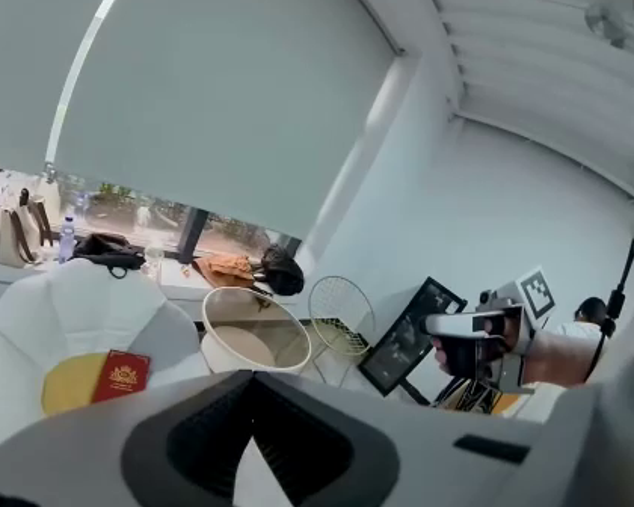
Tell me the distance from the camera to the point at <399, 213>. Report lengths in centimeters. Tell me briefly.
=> Somewhere near 248.2 centimeters.
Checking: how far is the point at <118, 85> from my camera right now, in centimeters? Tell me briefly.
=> Approximately 60.7 centimeters.
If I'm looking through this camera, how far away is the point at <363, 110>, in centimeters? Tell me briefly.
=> Approximately 169.5 centimeters.
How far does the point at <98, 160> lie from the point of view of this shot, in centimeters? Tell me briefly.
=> Around 68.4 centimeters.
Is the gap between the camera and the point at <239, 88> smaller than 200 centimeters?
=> Yes
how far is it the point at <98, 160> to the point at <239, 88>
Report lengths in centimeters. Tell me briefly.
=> Straight line: 78.3 centimeters.
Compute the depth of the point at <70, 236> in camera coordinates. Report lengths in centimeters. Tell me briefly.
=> 61.5 centimeters or so.
